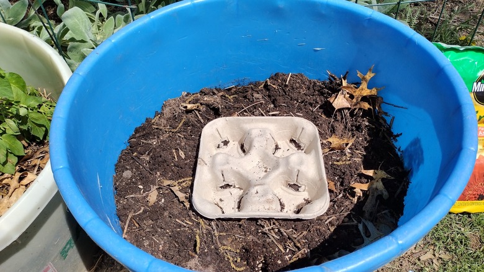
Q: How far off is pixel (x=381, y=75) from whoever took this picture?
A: approximately 111.7 centimetres
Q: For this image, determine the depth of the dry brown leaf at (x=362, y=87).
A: approximately 113.8 centimetres
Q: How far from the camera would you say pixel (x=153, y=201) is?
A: approximately 107.1 centimetres
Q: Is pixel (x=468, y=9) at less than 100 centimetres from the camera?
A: no
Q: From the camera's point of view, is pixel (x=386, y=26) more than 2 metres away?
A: no
